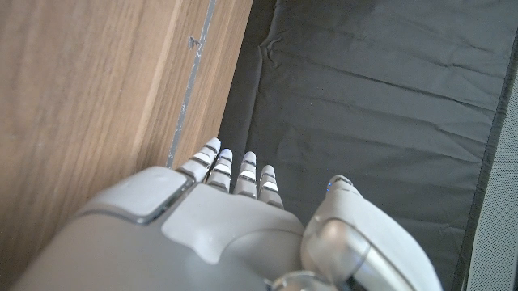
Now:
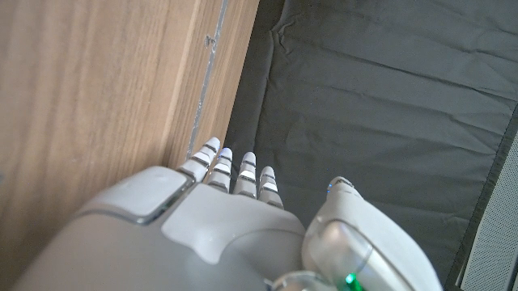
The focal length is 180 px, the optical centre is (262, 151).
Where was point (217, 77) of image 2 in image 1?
[203, 82]
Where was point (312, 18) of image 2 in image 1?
[298, 34]
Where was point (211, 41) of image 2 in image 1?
[196, 44]
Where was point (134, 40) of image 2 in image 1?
[102, 18]
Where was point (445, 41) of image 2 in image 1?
[423, 56]
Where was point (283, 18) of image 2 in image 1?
[271, 35]
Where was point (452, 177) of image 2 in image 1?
[443, 186]
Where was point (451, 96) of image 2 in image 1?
[434, 107]
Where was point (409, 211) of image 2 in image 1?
[404, 222]
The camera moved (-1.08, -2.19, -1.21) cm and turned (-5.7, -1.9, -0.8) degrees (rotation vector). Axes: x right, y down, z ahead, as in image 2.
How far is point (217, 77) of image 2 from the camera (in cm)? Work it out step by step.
Same point in image 1: (203, 82)
Lens distortion: small
With the camera's turn undone = (203, 82) rotated by (5.7, 1.9, 0.8) degrees = (208, 61)
Disparity in y = 61 − 77 = -16 px
Pixels from centre = 61 − 151 = -90 px
Depth = (focal length × move down − pixels from centre × move ahead) ÷ disparity = (180 × (-2.19) − (-90) × (-1.21)) ÷ (-16) = (-394.2 − 108.9) ÷ (-16) = -503.1 ÷ (-16) = 31.4 cm
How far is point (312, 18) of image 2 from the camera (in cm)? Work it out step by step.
Same point in image 1: (298, 34)
Lens distortion: small, but non-square pixels can throw off triangulation
Depth ≈ 51.6 cm
